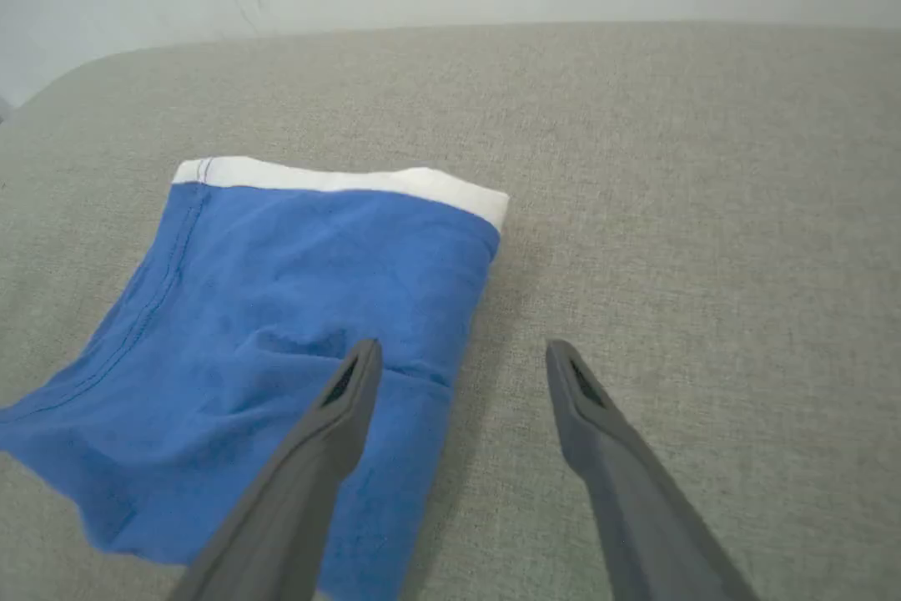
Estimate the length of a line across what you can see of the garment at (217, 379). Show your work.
Real size ≈ 16.2 cm
Endpoints: (166, 561), (278, 165)
Apparent size = √((278 - 166)² + (561 - 165)²) = 412 px
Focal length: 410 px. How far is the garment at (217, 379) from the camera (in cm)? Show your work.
Distance from the camera = focal length × real size / apparent size = 410 × 16.2 / 412 = 16.1 cm
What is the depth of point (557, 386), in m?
0.10
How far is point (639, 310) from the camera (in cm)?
16.7
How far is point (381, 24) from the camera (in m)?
0.47
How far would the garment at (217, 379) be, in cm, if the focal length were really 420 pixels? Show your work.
Distance from the camera = focal length × real size / apparent size = 420 × 16.2 / 412 = 16.5 cm
